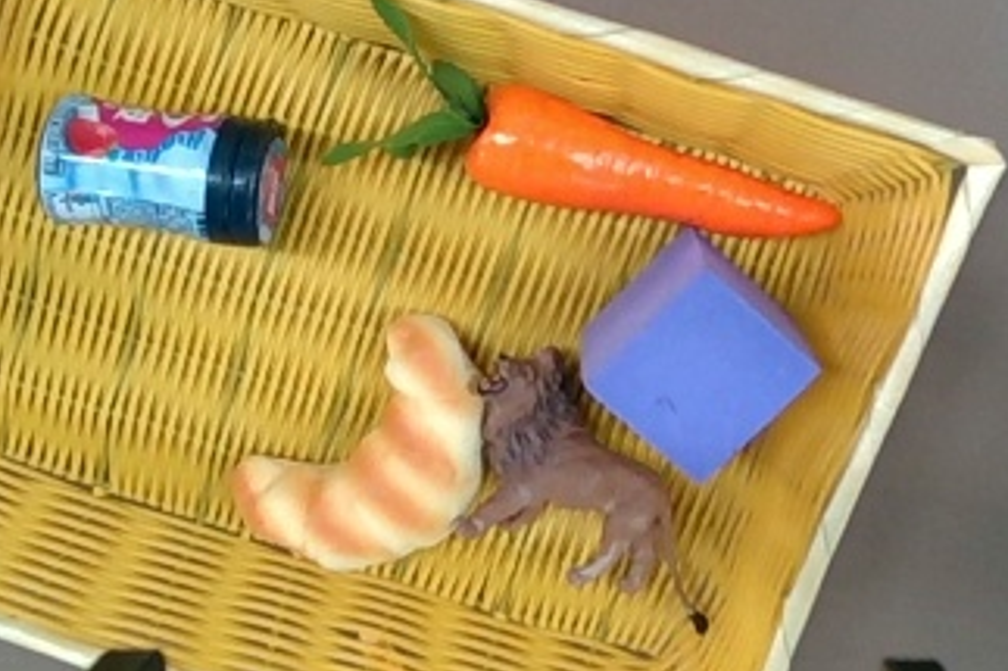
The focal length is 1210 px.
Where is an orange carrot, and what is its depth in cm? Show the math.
Position in the image: (541, 148)
Edges: (447, 103), (837, 216)
Apparent span = sqrt((837 - 447)**2 + (216 - 103)**2) = 406 px
Physical span ~ 15.1 cm
Depth = focal length * physical span / apparent span = 1210 * 15.1 / 406 = 45.0 cm
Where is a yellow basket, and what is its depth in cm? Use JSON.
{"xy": [23, 397], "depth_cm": 49.2}
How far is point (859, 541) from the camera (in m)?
0.51
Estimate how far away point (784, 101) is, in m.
0.40
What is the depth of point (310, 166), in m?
0.47
